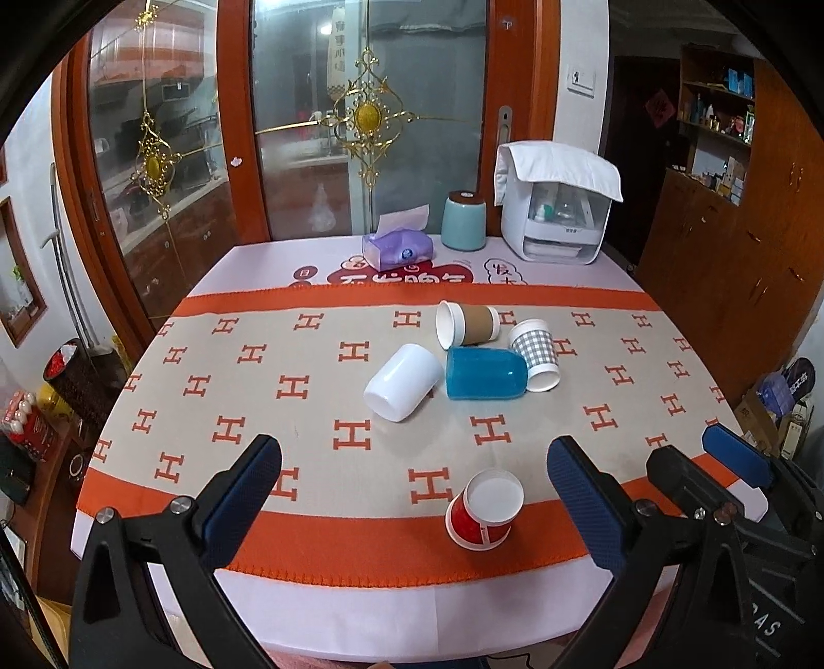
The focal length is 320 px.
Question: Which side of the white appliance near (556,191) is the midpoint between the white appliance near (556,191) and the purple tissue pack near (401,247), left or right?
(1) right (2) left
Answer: (2) left

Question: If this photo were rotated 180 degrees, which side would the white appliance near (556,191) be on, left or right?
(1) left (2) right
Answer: (1) left

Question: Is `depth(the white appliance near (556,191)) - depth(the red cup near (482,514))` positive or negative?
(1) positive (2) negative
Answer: (1) positive

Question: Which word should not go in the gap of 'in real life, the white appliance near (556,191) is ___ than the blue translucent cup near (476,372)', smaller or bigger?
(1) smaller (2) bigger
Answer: (1) smaller

